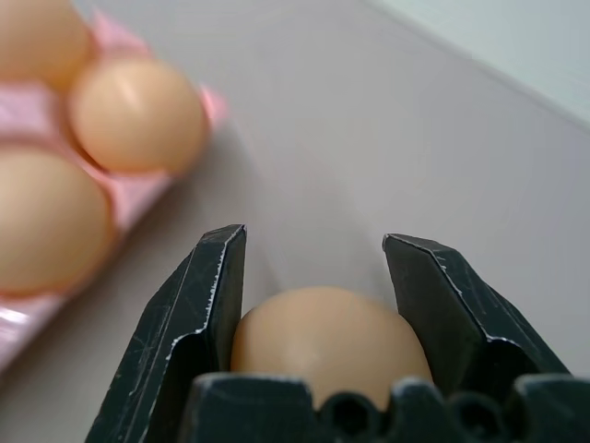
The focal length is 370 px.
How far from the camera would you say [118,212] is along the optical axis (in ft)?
0.37

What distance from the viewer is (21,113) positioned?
0.11 meters

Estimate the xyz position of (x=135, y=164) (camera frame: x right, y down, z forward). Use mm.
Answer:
(-49, -17, 114)

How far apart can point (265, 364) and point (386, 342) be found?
25 millimetres

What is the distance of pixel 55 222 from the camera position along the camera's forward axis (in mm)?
95

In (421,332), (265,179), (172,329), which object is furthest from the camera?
(265,179)

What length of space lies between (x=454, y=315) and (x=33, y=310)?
0.341 feet

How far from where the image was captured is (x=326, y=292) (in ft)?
0.27

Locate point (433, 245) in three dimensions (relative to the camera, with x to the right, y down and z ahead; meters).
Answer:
(0.033, 0.006, 0.084)

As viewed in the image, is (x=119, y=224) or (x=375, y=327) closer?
(x=375, y=327)

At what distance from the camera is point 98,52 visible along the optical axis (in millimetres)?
129

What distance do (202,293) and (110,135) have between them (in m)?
0.07

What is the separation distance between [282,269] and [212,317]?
2.71 inches

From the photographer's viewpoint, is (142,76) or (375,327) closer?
(375,327)

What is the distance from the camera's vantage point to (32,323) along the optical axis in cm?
9.7

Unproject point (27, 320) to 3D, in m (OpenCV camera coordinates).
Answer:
(-0.070, 0.027, 0.096)

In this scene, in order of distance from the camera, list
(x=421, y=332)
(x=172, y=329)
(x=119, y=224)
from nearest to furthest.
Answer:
(x=172, y=329), (x=421, y=332), (x=119, y=224)

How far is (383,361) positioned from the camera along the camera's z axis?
7.1cm

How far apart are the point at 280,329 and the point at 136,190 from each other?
7.1 cm

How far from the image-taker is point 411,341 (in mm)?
78

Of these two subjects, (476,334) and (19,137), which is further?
(19,137)

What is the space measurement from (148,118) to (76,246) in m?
0.04

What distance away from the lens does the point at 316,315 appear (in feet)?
0.25
